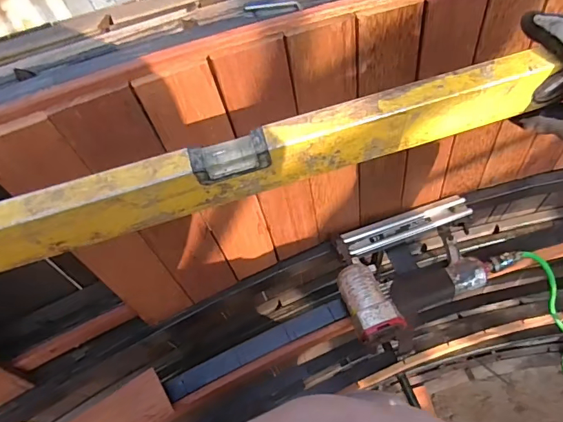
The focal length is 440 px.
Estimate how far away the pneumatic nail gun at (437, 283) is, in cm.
61.6
